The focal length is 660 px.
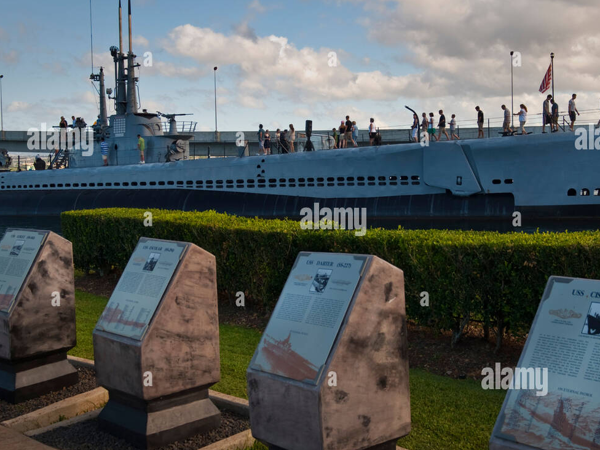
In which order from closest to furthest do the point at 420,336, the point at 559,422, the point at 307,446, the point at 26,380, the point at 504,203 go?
the point at 559,422
the point at 307,446
the point at 26,380
the point at 420,336
the point at 504,203

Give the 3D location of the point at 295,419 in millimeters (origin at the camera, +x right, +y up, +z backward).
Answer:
(-30, -1286, -4304)

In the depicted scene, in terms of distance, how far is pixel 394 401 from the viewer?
4.51 metres

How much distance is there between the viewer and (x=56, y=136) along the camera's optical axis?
4275 centimetres

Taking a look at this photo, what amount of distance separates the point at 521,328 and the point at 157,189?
2745 centimetres

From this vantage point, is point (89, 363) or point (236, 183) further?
point (236, 183)

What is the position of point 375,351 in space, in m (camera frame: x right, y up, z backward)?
(0.52, -0.86, -4.41)

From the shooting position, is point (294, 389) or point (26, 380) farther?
point (26, 380)

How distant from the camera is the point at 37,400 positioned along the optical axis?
23.0 ft

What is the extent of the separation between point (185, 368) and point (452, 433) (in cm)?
248

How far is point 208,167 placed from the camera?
32.6 meters

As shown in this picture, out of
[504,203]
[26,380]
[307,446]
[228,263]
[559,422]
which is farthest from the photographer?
[504,203]

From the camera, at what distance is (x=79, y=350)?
9.09 metres

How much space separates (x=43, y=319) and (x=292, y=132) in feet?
87.1

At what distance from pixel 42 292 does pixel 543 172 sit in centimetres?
2165

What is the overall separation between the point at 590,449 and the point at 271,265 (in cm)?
772

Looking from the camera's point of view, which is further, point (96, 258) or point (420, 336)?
point (96, 258)

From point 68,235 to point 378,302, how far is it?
1308 centimetres

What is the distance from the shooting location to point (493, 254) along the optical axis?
7929mm

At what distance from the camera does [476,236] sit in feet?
28.2

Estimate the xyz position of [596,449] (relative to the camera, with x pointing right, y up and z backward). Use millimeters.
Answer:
(1499, -1135, -3210)

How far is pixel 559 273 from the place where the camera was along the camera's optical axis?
7.55m

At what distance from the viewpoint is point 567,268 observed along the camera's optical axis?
746cm
